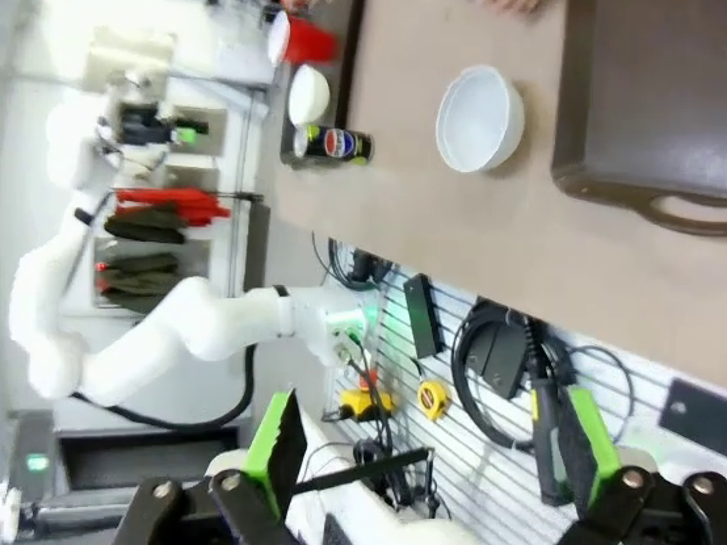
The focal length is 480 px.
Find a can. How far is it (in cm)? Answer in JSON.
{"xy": [318, 143], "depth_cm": 68.1}
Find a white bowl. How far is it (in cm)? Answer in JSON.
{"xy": [480, 112], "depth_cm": 52.1}
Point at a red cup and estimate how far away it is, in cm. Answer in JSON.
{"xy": [297, 40], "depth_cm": 77.9}
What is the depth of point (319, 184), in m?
0.90
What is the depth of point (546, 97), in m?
0.45
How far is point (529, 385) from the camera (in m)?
0.66
